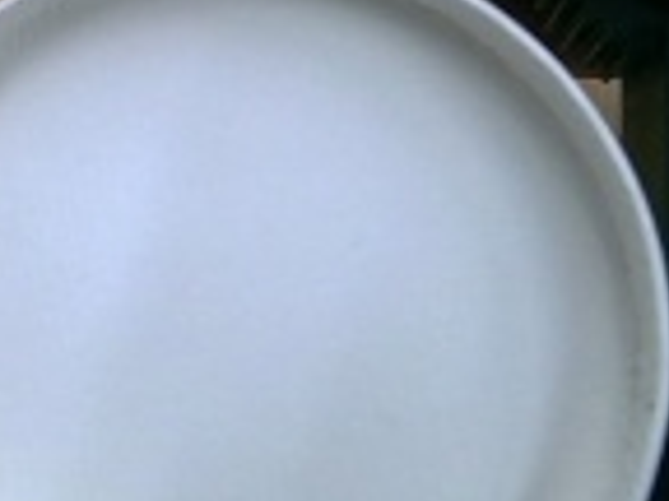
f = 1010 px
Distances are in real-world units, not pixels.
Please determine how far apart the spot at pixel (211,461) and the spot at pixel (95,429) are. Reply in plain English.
Roughly 0.009 m in a straight line.
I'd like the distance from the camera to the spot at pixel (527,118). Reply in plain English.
0.075 m from the camera.
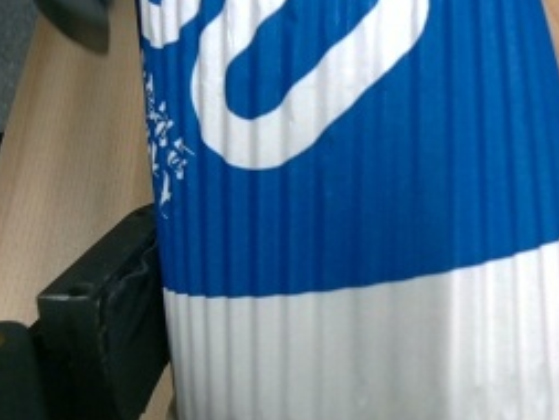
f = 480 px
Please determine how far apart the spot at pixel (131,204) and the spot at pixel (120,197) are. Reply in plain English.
Roughly 0.006 m in a straight line.
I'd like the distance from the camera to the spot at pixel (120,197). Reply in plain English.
0.187 m from the camera.
